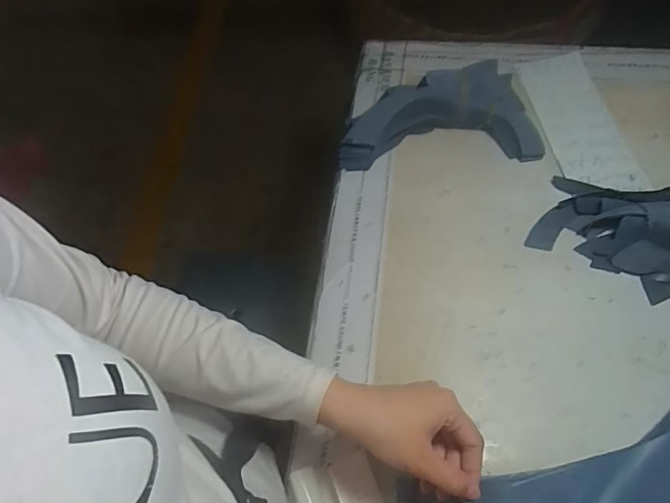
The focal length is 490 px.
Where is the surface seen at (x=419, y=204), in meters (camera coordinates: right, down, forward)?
(0.098, -0.054, 0.564)

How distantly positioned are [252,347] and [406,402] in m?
0.118

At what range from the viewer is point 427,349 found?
1.591ft

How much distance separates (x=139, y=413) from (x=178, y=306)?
189 mm

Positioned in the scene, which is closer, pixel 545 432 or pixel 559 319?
pixel 545 432

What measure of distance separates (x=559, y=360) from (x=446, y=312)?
11.8cm

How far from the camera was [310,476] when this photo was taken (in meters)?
0.413

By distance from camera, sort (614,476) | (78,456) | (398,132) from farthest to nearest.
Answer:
(398,132) > (614,476) > (78,456)

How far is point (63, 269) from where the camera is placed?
1.027ft

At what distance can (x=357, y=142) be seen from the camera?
1.912ft

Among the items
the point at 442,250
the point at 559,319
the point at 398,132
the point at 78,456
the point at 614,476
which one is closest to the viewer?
the point at 78,456

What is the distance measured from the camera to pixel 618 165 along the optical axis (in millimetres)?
568

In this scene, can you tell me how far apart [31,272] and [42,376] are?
0.358 feet

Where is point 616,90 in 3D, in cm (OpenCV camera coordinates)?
(36.7, -21.0, 62.1)

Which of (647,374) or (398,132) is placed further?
(398,132)

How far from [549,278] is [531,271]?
0.019 metres

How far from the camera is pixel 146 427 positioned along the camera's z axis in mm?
202

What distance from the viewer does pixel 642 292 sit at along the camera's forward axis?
49.2 centimetres

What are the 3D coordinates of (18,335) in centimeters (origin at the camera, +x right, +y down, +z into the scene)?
(-11.9, 3.2, 19.1)

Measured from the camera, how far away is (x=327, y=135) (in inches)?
84.55

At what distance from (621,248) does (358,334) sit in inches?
11.20

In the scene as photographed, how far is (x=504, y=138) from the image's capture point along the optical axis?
57.3 cm

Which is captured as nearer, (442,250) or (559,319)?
(559,319)
